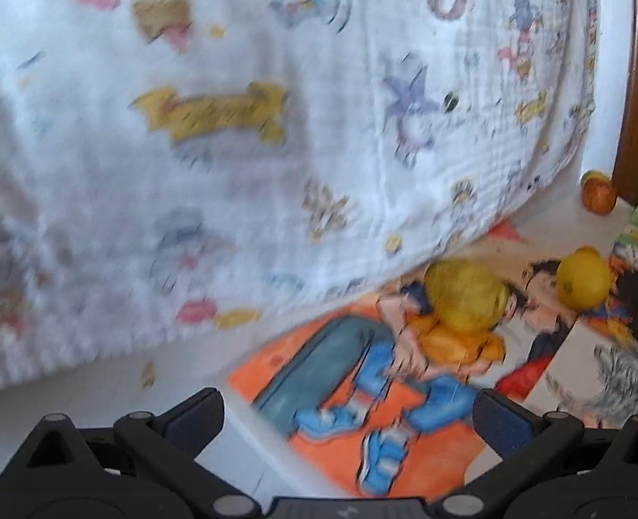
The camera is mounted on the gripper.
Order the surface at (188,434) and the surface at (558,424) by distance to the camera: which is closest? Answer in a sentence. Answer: Between the surface at (188,434) and the surface at (558,424), the one that comes first in depth is the surface at (558,424).
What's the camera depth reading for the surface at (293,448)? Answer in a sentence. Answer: In this image, the depth of the surface at (293,448) is roughly 0.194 m.
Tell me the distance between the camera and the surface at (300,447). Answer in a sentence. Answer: The distance from the camera to the surface at (300,447) is 0.193 m.
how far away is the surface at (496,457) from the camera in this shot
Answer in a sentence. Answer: Measured from the camera, the surface at (496,457) is 0.174 m away.
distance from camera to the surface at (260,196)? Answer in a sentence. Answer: The surface at (260,196) sits 0.184 m from the camera.
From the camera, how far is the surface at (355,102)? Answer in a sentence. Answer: The camera depth at the surface at (355,102) is 0.196 m.
